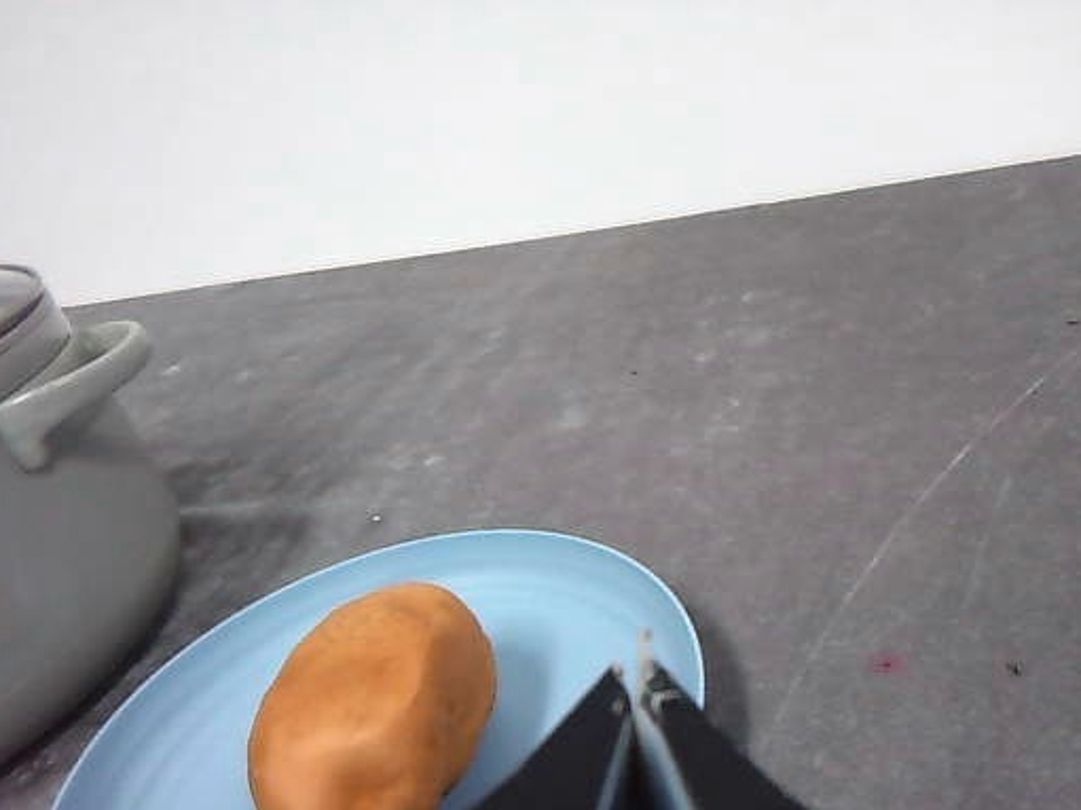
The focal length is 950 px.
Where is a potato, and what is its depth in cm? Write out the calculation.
Pixel: (373, 713)
Edge pixels: (283, 664), (452, 783)
Span in pixels = sqrt((452 - 283)**2 + (783 - 664)**2) = 207 px
Physical span ~ 5.8 cm
Depth = focal length * physical span / span in pixels = 950 * 5.8 / 207 = 26.6 cm
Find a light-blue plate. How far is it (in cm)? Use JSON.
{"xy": [151, 804], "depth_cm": 30.0}
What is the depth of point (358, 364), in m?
0.628
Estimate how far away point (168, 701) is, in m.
0.327
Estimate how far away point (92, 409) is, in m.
0.352
